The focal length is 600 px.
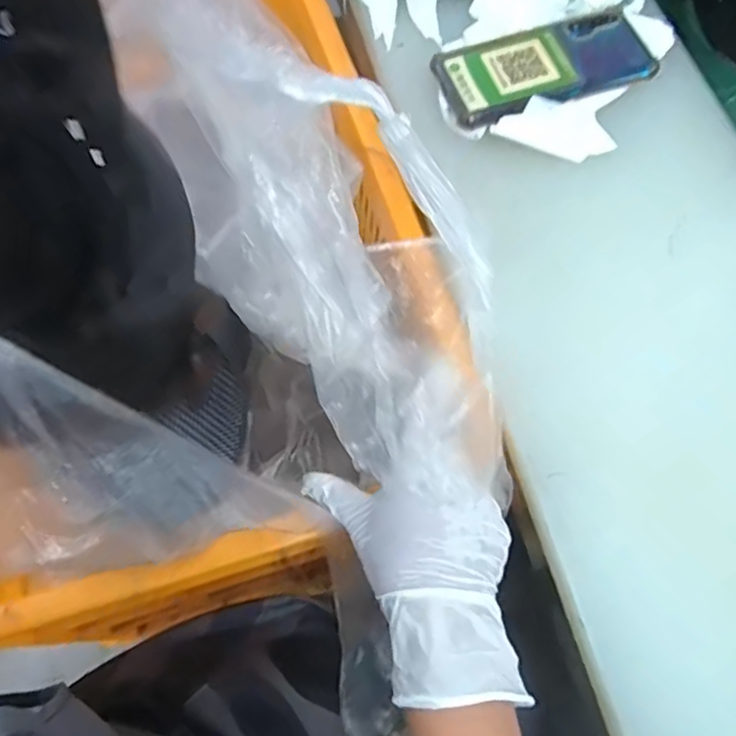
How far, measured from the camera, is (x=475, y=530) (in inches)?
12.63

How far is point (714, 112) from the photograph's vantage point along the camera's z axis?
1.532 ft

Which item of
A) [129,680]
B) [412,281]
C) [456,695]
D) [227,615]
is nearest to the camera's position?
[456,695]

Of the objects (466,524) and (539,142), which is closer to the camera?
(466,524)

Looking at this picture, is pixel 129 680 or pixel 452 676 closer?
pixel 452 676

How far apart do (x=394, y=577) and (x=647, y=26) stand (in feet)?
1.54

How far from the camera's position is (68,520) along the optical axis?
0.29 m

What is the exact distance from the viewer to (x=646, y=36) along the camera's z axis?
485mm

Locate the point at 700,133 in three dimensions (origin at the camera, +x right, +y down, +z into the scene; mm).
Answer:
(245, -174, 457)

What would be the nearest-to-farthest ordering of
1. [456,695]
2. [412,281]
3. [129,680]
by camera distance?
1. [456,695]
2. [412,281]
3. [129,680]

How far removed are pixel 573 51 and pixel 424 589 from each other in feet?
1.39

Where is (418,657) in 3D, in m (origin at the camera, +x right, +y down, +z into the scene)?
(0.023, 0.133, 0.276)

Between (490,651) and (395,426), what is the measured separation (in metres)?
0.11

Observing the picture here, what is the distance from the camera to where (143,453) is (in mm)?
292

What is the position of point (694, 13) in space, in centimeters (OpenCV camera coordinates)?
(31.0, -33.8, 58.9)

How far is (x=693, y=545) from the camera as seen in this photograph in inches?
15.62

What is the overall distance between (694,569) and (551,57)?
382 mm

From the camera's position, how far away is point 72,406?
271 mm

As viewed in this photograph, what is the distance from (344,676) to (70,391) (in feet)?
0.72

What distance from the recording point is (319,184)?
320 millimetres

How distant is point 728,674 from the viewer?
0.36 meters

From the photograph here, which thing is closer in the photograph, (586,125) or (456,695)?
(456,695)

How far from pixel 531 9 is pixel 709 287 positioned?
0.27 m
